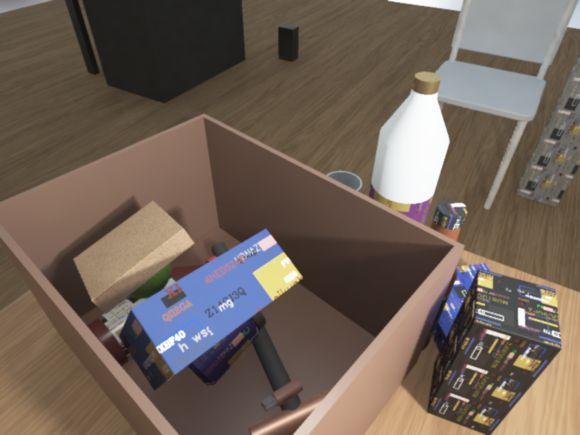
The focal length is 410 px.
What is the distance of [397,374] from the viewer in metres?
0.46

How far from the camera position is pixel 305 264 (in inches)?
23.57

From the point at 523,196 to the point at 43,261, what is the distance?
77.29 inches

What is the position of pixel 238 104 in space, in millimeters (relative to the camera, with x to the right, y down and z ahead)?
(-323, -712, 2585)

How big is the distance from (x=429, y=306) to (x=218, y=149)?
0.37m

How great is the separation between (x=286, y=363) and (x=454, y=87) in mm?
1545

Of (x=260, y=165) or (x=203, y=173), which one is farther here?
(x=203, y=173)

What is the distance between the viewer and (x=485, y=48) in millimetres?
1828

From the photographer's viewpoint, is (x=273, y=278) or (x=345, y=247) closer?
(x=273, y=278)

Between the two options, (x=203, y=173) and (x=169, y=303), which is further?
(x=203, y=173)

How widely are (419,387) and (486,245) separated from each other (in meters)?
1.31

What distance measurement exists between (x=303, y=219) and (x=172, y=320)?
24.2 centimetres

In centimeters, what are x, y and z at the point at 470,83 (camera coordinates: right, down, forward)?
(76.7, -56.7, 173.8)

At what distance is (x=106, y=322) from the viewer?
1.657 feet

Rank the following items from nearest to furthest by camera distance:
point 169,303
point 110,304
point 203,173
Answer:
point 169,303 → point 110,304 → point 203,173

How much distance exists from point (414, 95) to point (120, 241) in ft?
1.26

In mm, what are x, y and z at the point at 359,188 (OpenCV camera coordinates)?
(119, -50, 703)

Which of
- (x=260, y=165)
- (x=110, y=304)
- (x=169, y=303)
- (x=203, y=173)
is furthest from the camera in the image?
(x=203, y=173)

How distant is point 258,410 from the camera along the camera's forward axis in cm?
49.2

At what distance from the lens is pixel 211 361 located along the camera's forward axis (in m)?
0.47

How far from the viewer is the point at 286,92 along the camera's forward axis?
2720mm

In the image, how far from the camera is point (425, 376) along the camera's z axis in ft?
1.74

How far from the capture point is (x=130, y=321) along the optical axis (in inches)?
14.35
